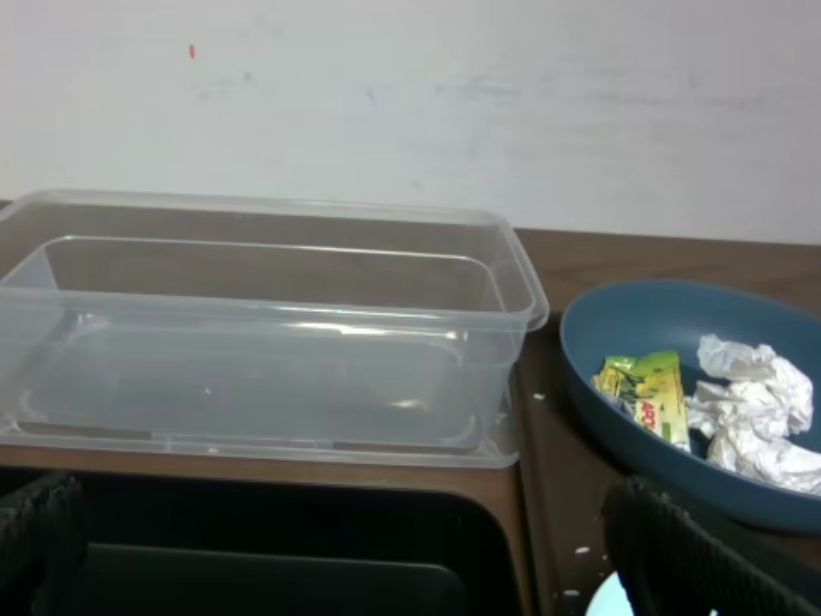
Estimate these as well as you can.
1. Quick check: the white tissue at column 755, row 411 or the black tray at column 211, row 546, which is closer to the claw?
black tray
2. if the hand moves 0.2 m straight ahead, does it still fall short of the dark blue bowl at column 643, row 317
yes
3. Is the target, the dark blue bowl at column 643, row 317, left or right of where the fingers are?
right
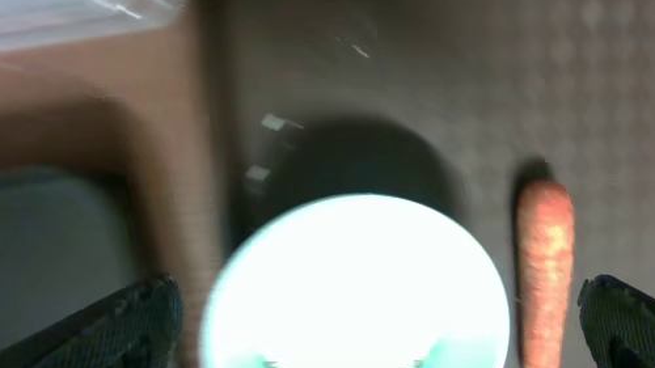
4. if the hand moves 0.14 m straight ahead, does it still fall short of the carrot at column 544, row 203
no
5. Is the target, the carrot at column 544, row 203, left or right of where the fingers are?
right
